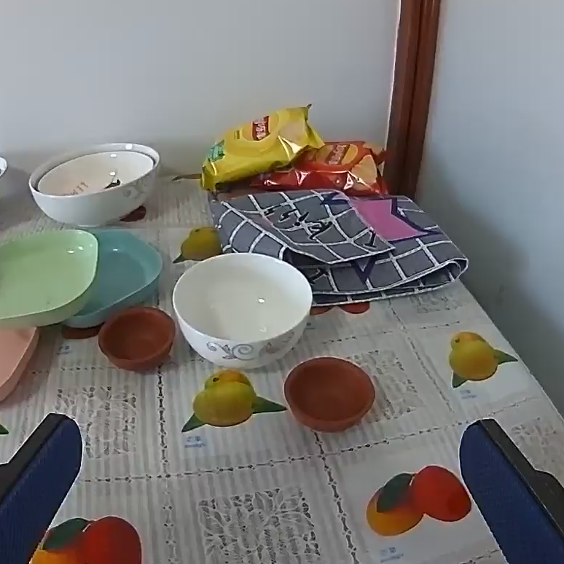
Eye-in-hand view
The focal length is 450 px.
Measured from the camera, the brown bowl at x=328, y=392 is 363 millimeters away.
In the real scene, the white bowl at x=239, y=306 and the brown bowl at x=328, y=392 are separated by 124 millimeters, point to point.
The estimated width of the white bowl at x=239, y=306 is 116 millimeters.
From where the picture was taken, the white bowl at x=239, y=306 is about 430 millimeters away.
